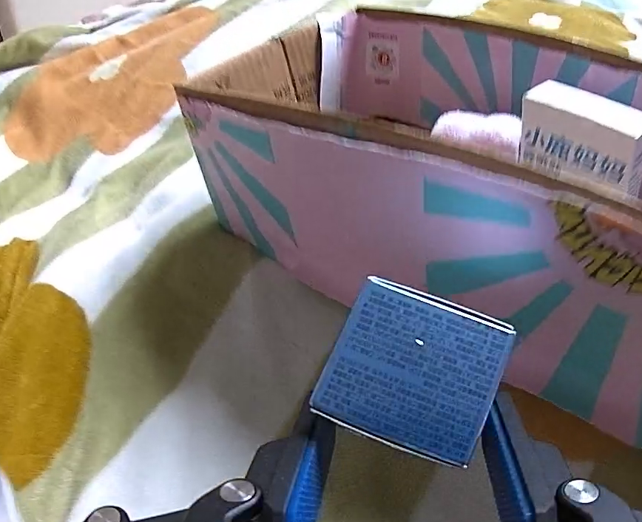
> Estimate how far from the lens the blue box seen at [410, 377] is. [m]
0.092 m.
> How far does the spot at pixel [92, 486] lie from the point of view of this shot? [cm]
The depth is 18.8 cm.
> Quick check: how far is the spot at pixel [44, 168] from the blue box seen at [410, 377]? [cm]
I get 46.5 cm.
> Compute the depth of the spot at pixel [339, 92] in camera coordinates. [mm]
Depth: 331 mm.
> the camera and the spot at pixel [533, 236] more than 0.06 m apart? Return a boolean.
true
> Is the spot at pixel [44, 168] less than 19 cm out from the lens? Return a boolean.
false
